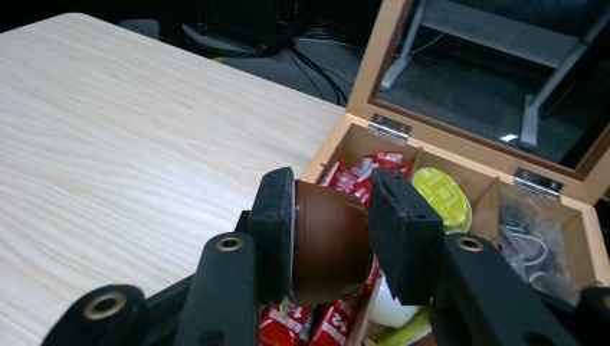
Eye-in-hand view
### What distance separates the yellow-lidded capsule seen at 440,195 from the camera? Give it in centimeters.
It's 25.6 cm away.

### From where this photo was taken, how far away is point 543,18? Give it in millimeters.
Estimated at 1519 mm.

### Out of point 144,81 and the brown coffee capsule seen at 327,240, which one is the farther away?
The more distant is point 144,81.

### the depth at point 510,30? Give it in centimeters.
Depth: 152.8 cm.

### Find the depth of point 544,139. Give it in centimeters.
Depth: 151.6 cm.

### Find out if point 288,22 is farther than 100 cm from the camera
Yes

